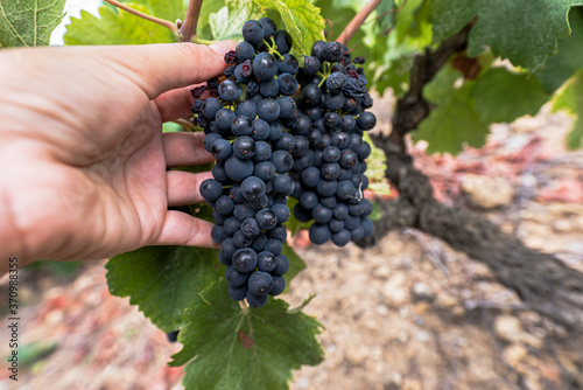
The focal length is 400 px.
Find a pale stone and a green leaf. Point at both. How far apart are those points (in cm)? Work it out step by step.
Pale stone: pixel (486, 190), depth ~ 69.4 cm
Green leaf: pixel (163, 280), depth ~ 26.3 cm
Offset across the image ~ 43.0 cm
Depth offset = 69.4 - 26.3 = 43.1 cm
Total distance = sqrt(offset across the image**2 + depth offset**2) = sqrt(43.0**2 + 43.1**2) = 60.9 cm
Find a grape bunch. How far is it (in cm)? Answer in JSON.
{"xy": [282, 153], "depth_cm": 19.0}
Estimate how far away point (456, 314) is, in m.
0.531
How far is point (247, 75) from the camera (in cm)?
17.9
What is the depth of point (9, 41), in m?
0.213
